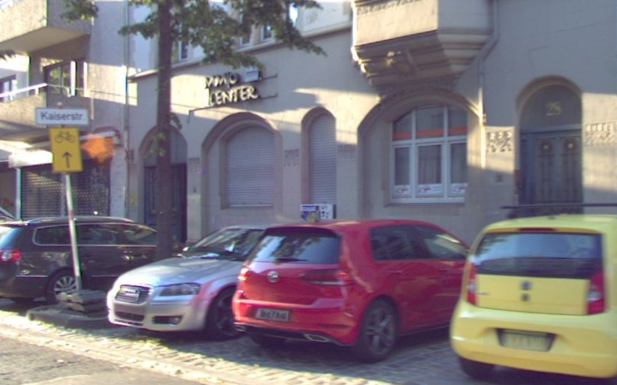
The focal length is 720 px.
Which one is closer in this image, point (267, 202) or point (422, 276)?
point (422, 276)

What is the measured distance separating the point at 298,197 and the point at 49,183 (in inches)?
460

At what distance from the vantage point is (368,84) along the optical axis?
15.0 m

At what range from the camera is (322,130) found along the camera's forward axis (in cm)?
1632

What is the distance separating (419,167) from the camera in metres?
14.8

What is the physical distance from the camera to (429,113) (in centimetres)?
1502

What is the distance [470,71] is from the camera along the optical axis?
13358 millimetres

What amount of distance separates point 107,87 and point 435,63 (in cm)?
1237

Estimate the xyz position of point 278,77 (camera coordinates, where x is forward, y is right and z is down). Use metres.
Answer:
(17.08, -0.70, -2.63)

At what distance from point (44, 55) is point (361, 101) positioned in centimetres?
1455

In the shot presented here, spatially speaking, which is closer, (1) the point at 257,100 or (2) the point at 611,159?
(2) the point at 611,159

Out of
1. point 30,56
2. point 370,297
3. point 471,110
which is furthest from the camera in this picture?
point 30,56

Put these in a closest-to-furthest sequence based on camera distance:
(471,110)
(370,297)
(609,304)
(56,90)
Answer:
(609,304) < (370,297) < (471,110) < (56,90)

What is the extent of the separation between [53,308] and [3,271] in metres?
1.17

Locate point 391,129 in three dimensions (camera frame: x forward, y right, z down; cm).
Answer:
(1524, 178, -130)

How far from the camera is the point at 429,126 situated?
588 inches

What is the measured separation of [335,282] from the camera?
707 centimetres

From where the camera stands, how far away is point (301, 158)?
1655 centimetres

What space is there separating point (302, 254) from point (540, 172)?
6.85m

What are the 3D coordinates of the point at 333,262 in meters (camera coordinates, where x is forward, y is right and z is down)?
(7.13, 0.25, 0.67)

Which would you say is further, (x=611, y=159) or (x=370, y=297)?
(x=611, y=159)

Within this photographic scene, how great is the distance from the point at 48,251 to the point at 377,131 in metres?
6.85

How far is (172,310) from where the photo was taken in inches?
330
